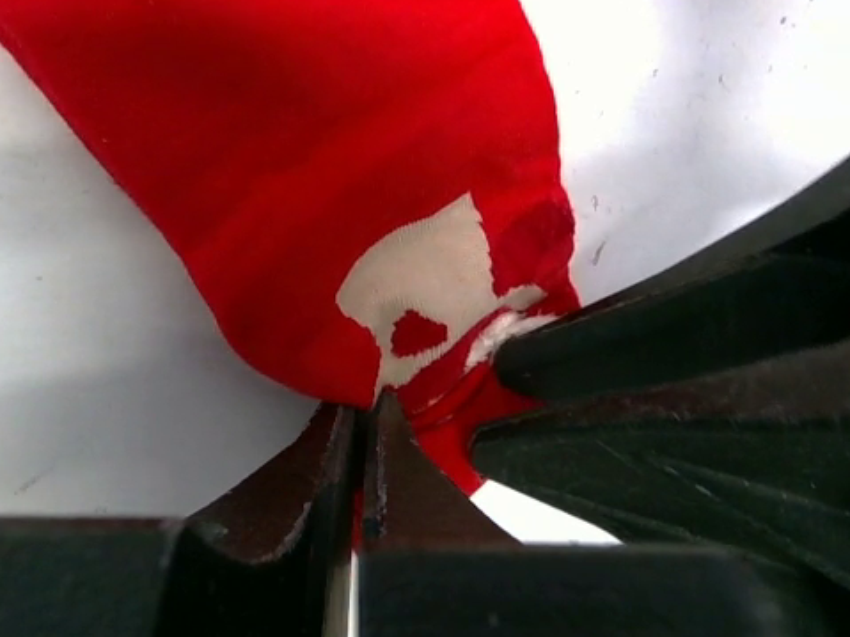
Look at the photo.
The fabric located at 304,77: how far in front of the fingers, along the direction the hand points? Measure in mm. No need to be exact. 26 mm
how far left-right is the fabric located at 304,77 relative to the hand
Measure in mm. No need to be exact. left: 10 mm
